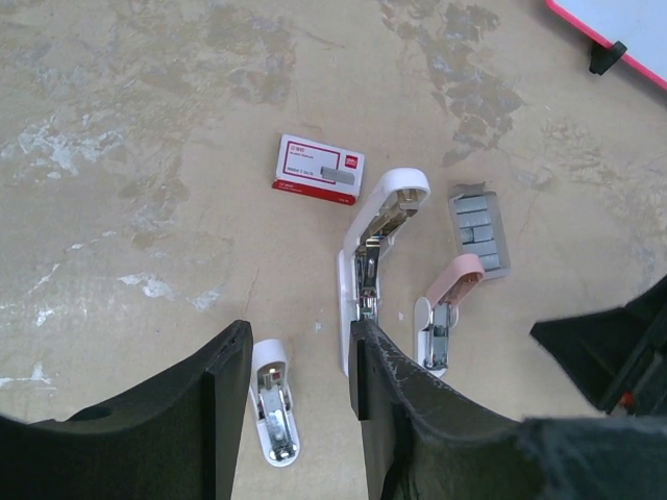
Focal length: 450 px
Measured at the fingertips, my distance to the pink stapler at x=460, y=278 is 207 mm.
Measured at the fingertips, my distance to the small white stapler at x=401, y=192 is 139 mm.
